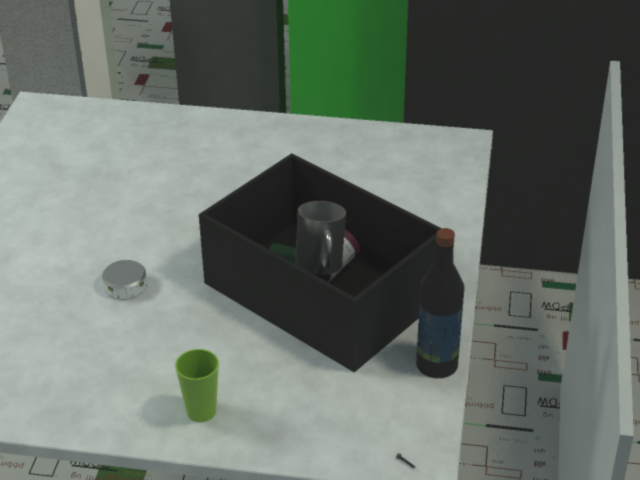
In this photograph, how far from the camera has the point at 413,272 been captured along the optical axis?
2.340 metres

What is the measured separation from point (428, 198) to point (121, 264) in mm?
665

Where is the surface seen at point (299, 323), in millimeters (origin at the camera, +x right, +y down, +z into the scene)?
(-37, 153, 2365)

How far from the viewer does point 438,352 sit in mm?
2271

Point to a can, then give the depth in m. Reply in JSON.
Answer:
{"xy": [124, 279], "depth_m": 2.477}

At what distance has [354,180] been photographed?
109.42 inches

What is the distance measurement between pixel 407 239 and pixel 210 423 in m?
0.520

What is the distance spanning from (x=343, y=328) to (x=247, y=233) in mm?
366

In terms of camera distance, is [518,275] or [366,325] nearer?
[366,325]

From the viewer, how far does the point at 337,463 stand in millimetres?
2158

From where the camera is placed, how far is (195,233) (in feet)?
8.666

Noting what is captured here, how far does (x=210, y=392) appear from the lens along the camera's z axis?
7.181ft

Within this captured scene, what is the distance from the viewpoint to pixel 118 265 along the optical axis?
2509 mm

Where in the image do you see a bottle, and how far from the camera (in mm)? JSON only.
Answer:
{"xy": [440, 312], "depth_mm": 2212}

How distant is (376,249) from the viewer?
2.520 m

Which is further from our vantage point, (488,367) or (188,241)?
(488,367)

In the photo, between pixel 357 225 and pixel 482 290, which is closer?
pixel 357 225

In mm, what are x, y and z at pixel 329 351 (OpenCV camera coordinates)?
(17, 202, 2344)

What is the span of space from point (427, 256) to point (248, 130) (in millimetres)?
733
